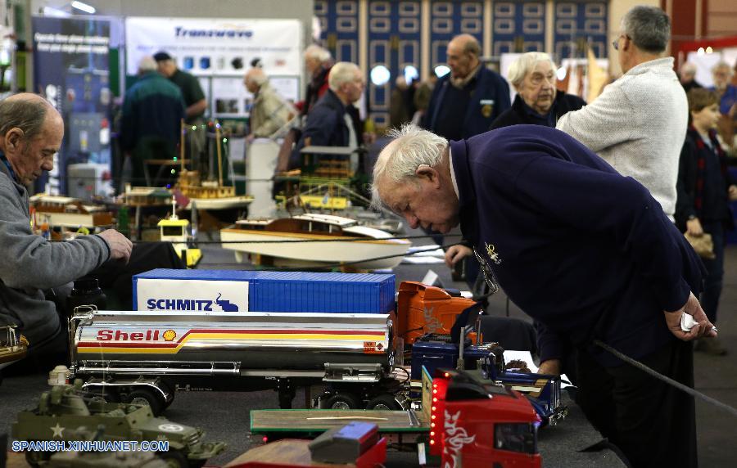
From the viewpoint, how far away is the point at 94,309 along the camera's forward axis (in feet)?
9.91

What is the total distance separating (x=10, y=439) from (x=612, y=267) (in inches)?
60.9

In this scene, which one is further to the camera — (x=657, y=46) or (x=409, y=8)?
(x=409, y=8)

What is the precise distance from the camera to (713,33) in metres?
18.4

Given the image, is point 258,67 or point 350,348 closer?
point 350,348

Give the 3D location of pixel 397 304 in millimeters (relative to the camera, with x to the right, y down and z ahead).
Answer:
(94, 229, 3201)

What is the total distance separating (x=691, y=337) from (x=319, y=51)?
7.26 meters

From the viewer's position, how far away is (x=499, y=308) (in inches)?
243

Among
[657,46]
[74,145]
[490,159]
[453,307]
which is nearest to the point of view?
[490,159]

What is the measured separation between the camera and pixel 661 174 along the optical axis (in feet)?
11.9

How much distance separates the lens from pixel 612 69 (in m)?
20.5

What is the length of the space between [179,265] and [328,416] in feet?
6.91

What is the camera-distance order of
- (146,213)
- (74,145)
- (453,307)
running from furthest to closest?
(74,145), (146,213), (453,307)

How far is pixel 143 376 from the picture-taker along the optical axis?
2.85m

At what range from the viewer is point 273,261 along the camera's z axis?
606cm

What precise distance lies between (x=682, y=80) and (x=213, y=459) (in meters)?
12.5

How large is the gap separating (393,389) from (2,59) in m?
8.18

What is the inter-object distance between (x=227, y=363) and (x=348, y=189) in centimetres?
430

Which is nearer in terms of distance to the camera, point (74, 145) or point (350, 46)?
point (74, 145)

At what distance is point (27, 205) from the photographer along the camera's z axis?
3570 mm

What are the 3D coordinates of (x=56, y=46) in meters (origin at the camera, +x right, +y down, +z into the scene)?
(-3.44, -2.07, 10.90)

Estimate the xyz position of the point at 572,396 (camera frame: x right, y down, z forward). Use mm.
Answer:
(636, 506, 3084)

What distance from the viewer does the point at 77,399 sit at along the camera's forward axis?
211 cm
